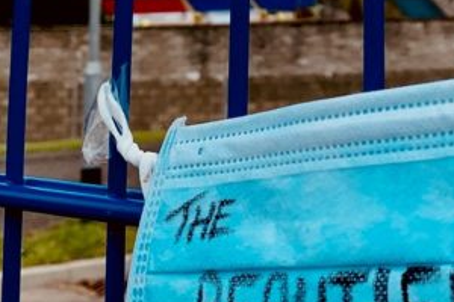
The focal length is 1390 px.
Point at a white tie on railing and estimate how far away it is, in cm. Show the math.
Position in the image: (124, 135)
Edge pixels: (99, 89), (149, 186)
Size in pixels = √((149 − 99)² + (186 − 89)²) = 109 px
Real size ≈ 3.5 cm
Depth = focal length × real size ÷ size in pixels = 1390 × 3.5 ÷ 109 = 44.6 cm
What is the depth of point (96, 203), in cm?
45.2
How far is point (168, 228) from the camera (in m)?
0.418
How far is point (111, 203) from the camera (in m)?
0.451
